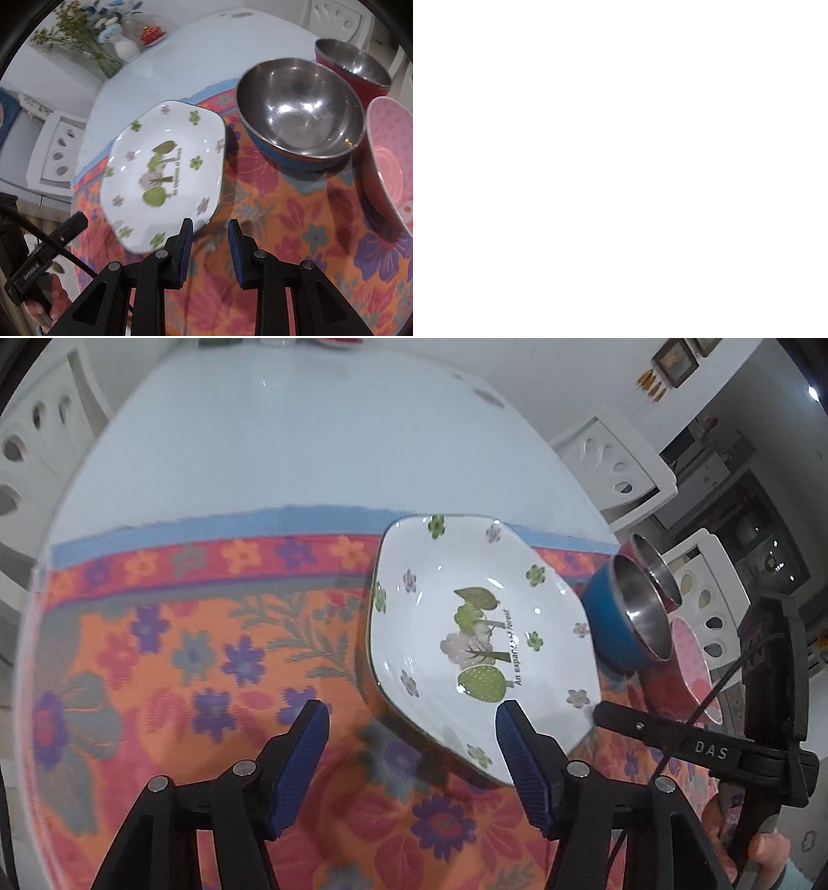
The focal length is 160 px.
Question: Work out how far pixel x=284, y=158 is from the blue steel bowl at x=300, y=116. Answer in meters.
Answer: 0.079 meters.

Question: Would pixel x=86, y=138 be more than 0.17 meters from the camera in this shot? True or false?
Answer: True.

Question: the depth at the blue steel bowl at x=300, y=116 in meters?
Answer: 0.145 meters.

Question: I'd like the distance from the camera to pixel x=297, y=108. Answer in meters.
Answer: 0.140 meters.

Question: Please estimate how far pixel x=297, y=108 lies from pixel x=109, y=99. Answer in meters.
Answer: 0.540 meters.

Question: I want to know how far pixel x=284, y=158 is from the camera. Answer in meters.
Answer: 0.110 meters.

Question: Verify: pixel x=193, y=170 has smaller depth from the camera than pixel x=289, y=71. True or false?
Answer: False.

Question: Which is further off, pixel x=304, y=225 or pixel x=109, y=99?
Answer: Pixel x=109, y=99.

